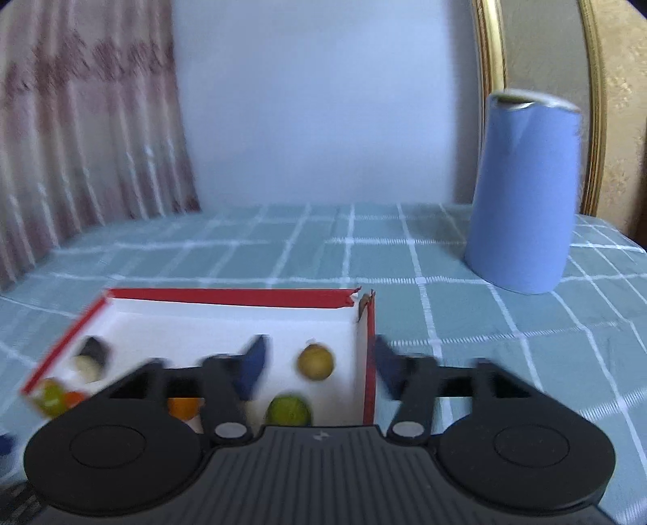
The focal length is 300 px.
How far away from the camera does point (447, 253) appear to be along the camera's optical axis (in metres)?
0.393

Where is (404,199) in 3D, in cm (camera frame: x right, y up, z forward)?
(28.8, 24.0, 98.6)

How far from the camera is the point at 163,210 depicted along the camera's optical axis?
1.224m

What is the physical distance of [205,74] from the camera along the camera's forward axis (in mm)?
993

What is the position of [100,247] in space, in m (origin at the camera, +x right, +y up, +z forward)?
(-0.477, 0.048, 0.530)

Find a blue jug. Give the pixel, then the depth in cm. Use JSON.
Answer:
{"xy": [526, 194], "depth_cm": 26.1}

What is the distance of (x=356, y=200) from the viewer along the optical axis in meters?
1.055

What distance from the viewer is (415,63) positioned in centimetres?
74.0

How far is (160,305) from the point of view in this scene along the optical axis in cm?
30.9

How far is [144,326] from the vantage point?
0.296 m

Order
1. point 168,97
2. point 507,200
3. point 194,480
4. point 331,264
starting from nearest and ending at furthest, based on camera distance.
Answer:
point 194,480, point 507,200, point 331,264, point 168,97

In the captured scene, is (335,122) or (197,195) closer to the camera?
(335,122)

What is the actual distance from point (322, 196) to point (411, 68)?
562mm

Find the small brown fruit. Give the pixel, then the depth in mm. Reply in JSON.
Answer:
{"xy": [316, 362], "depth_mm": 218}

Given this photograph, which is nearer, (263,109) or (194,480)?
(194,480)

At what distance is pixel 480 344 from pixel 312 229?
1.063 feet

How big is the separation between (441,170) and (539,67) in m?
0.484

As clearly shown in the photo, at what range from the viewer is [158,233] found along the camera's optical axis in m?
0.554

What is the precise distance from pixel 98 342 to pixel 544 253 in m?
0.487
